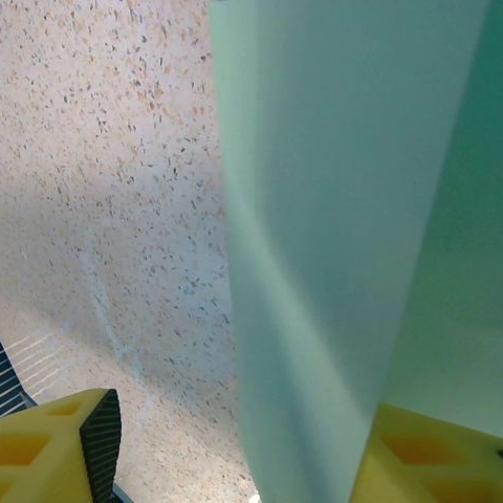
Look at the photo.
Distance from the fingertips to the thin pale mint-green paper sheet at pixel (337,93): 0.079m.
